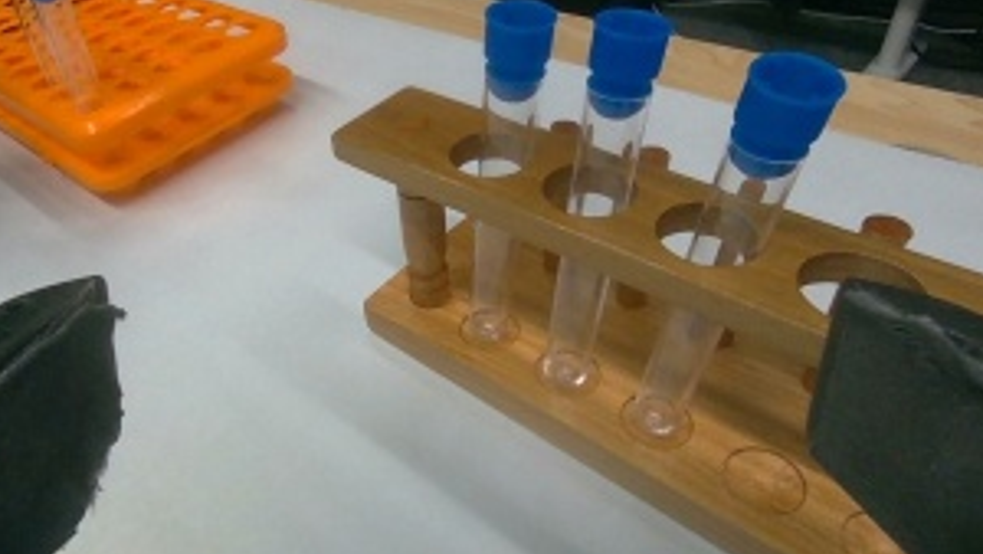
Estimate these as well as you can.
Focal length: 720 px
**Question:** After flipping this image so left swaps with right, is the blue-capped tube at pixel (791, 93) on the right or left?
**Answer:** left

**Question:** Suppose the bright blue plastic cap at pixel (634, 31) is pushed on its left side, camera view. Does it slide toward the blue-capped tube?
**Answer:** yes

